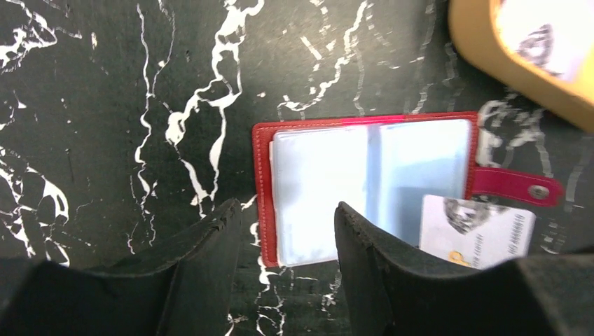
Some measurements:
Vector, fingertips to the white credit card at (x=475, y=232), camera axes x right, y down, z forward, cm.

10.8, 1.8, 2.3

